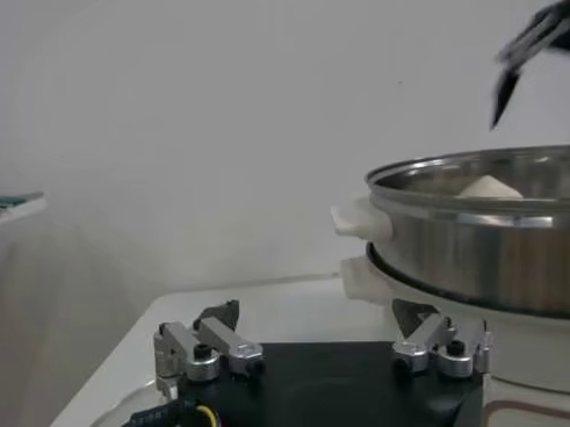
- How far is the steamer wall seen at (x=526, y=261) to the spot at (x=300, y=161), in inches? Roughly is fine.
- 18 in.
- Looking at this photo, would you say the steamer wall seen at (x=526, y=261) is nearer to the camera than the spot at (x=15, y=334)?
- Yes.
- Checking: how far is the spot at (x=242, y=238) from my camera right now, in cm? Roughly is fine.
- 69 cm.
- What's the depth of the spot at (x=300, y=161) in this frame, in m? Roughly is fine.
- 0.65 m.
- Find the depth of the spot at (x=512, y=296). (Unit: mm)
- 232 mm.
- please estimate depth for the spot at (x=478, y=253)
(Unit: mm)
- 238 mm.
